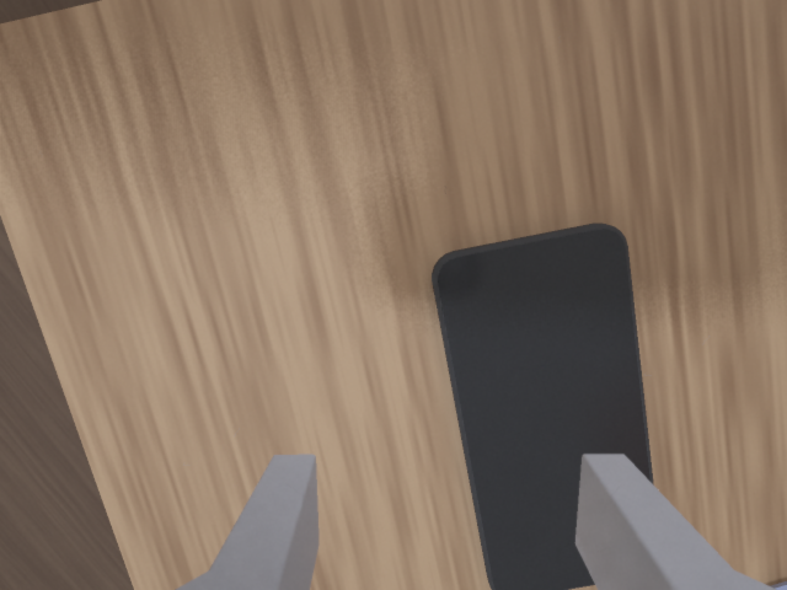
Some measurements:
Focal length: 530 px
<question>Which is closest to the gripper fingers — the phone or the spot at (10, 344)?</question>
<answer>The phone</answer>
<question>How far is it, along the gripper's heading, from the fingertips to the spot at (763, 552) (millimetres)?</question>
<answer>Around 122mm</answer>
<question>Are the gripper fingertips closer than 420mm to the spot at (732, 486)?</question>
<answer>Yes</answer>
